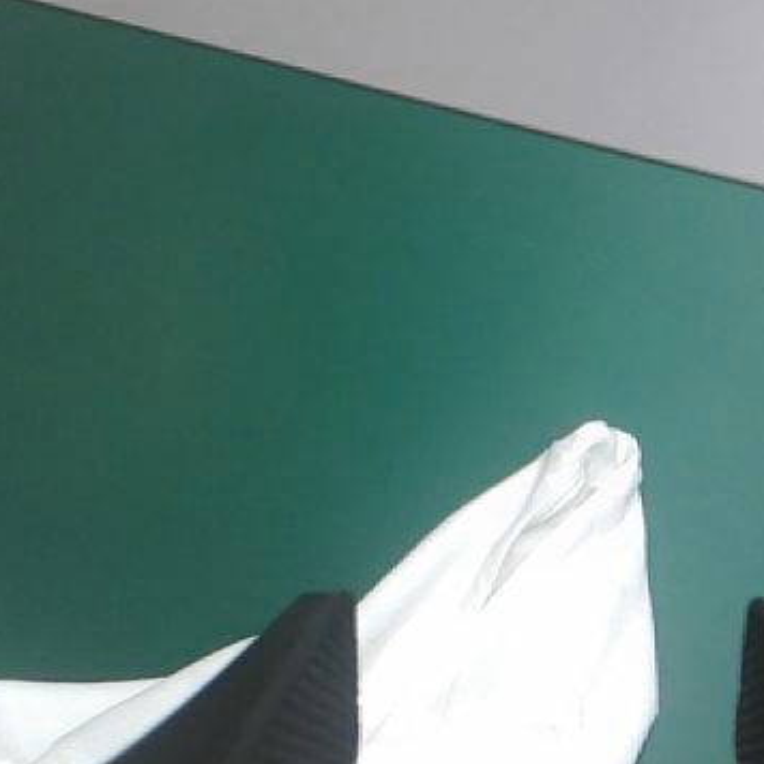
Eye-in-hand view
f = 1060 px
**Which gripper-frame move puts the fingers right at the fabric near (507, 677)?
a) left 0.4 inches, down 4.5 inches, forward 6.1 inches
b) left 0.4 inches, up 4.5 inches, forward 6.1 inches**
a

